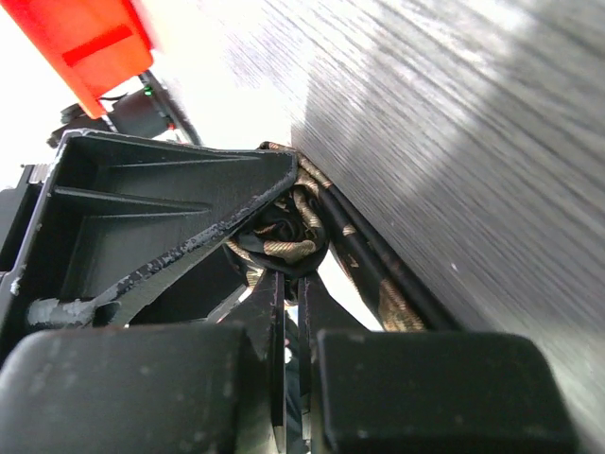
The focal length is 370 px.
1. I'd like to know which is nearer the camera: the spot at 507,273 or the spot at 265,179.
the spot at 507,273
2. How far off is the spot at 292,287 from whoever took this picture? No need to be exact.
approximately 13 centimeters
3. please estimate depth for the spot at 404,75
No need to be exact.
approximately 7 centimeters
